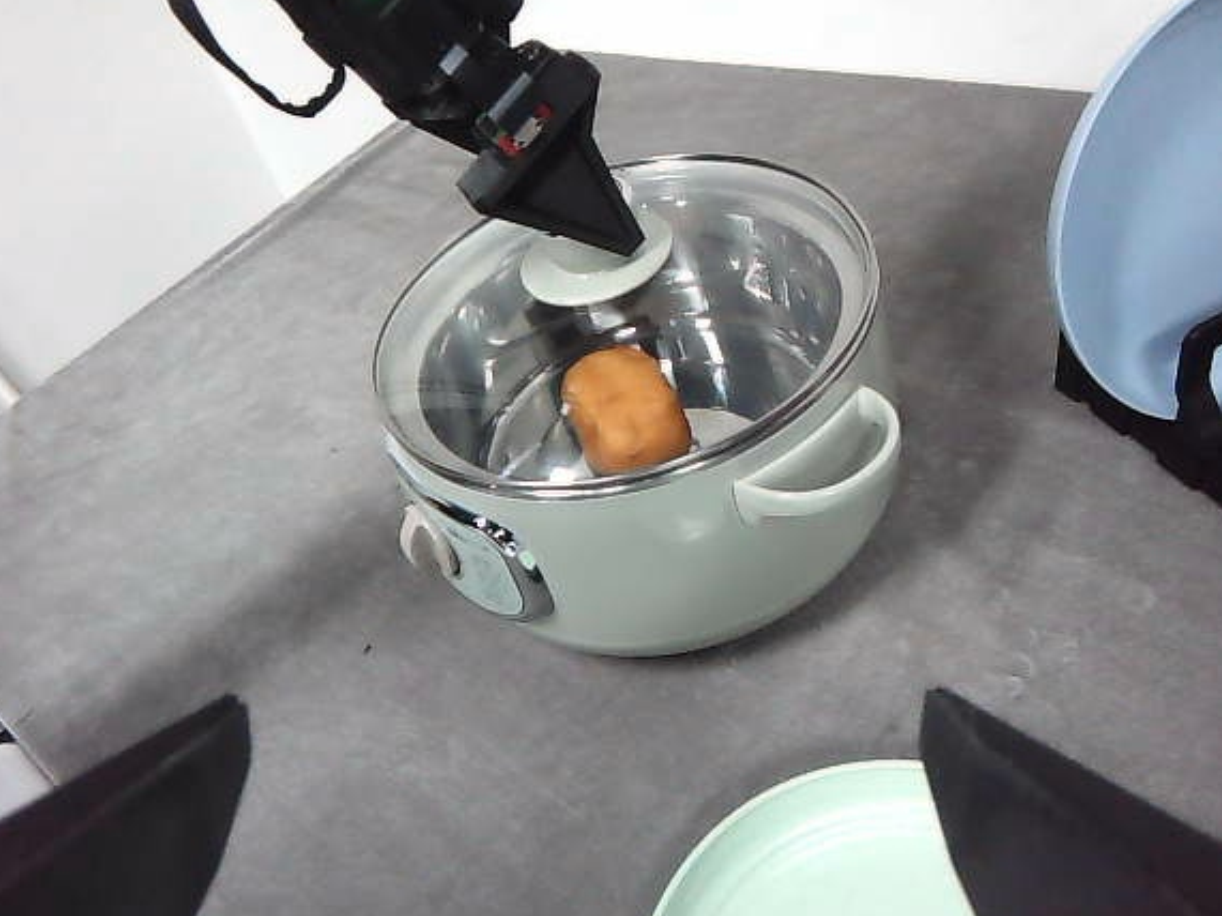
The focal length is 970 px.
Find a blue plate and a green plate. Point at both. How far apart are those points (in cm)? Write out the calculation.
Blue plate: at (1150, 232), depth ~ 45.3 cm
Green plate: at (820, 899), depth ~ 37.7 cm
Difference across the image ~ 32.8 cm
Depth difference = 45.3 - 37.7 = 7.6 cm
Total distance = sqrt(difference across the image**2 + depth difference**2) = sqrt(32.8**2 + 7.6**2) = 33.7 cm
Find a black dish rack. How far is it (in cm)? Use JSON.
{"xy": [1201, 446], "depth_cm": 45.3}
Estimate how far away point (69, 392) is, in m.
0.801
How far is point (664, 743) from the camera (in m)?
0.449
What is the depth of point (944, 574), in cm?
47.0
